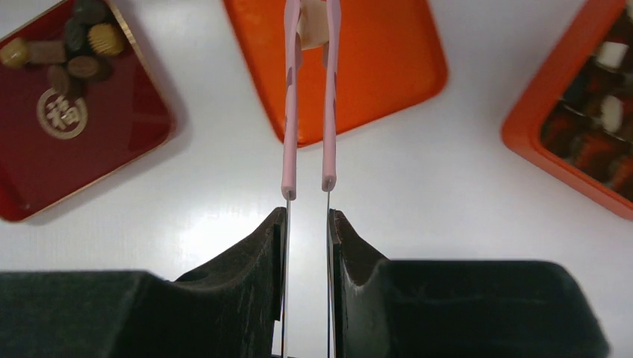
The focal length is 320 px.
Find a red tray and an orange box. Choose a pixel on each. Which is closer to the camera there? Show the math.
Red tray: pixel (56, 159), depth ≈ 35.9 cm
Orange box: pixel (526, 139), depth ≈ 28.6 cm
Compare the depths: 28.6 < 35.9
Closer to the camera: orange box
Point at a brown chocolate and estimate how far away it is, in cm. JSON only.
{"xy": [89, 67], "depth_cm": 32.7}
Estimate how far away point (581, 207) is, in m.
0.34
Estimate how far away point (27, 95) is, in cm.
34.9
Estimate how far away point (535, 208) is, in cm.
34.5
